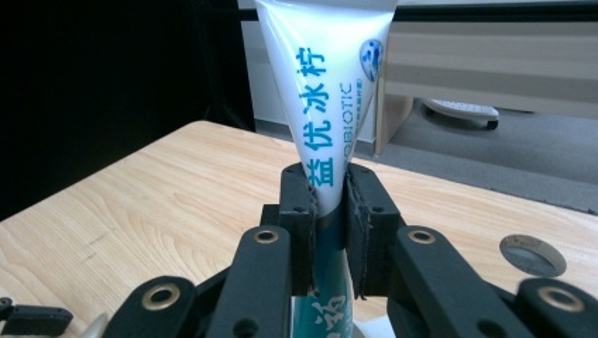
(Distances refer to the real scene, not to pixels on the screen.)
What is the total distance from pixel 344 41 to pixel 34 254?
0.413 meters

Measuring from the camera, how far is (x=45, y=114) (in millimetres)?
1058

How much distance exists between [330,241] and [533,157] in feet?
5.428

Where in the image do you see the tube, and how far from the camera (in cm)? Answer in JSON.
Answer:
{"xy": [327, 106], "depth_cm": 8.7}

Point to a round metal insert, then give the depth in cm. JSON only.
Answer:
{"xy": [532, 255], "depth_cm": 29.3}

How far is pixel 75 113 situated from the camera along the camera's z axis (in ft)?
3.706

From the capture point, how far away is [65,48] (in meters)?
1.049

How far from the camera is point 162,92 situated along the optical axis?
138.7cm

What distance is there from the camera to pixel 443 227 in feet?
1.027

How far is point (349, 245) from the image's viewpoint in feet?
0.304

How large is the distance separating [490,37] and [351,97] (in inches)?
48.21

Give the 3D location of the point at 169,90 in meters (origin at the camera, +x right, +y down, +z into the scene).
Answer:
(-0.590, -0.366, 1.410)

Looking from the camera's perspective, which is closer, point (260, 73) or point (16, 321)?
point (16, 321)

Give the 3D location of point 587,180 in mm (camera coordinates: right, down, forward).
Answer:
(1147, 44, 1204)

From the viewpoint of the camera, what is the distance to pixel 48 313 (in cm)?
24.0

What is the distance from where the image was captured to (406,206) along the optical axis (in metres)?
0.344

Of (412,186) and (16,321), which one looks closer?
(16,321)

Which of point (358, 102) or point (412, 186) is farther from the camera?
point (412, 186)

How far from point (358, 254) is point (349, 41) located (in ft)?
0.190
